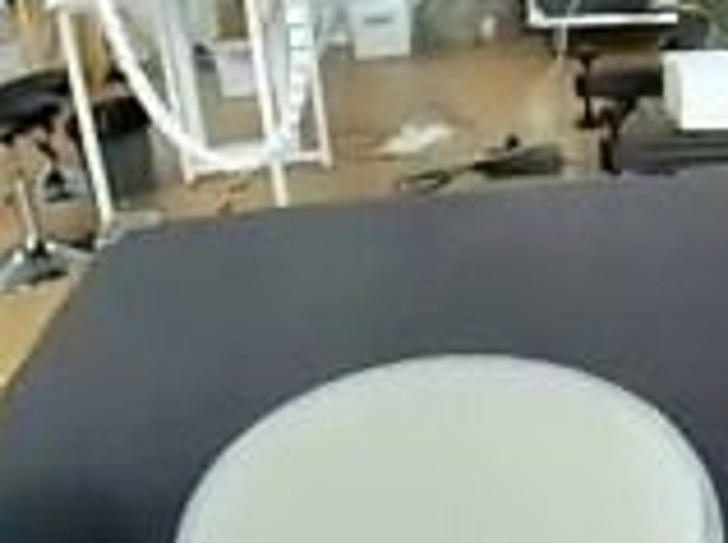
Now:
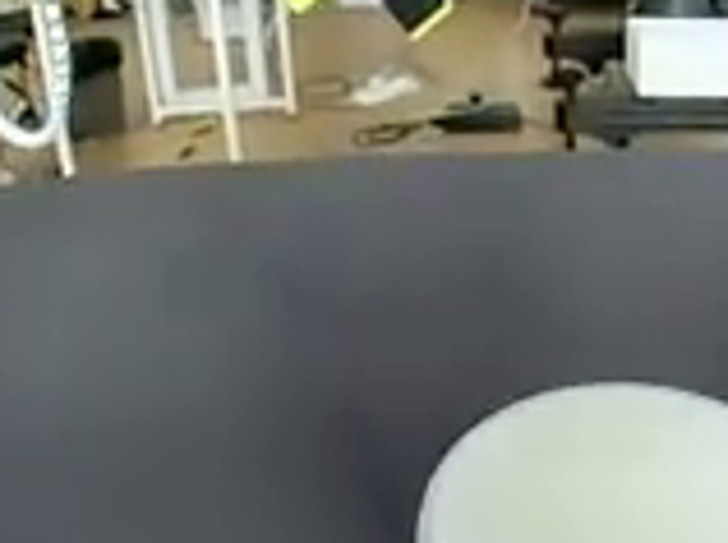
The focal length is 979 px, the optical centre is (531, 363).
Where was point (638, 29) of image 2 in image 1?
[676, 63]
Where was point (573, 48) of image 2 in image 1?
[605, 87]
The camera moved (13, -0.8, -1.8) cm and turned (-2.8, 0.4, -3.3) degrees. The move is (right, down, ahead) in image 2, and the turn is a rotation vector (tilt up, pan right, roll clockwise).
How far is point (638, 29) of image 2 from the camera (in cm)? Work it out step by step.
In image 1: (676, 63)
Lens distortion: too large to triangulate
Depth ≈ 239.4 cm
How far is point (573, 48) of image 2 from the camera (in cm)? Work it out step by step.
In image 1: (605, 87)
Lens distortion: too large to triangulate
Depth ≈ 283.5 cm
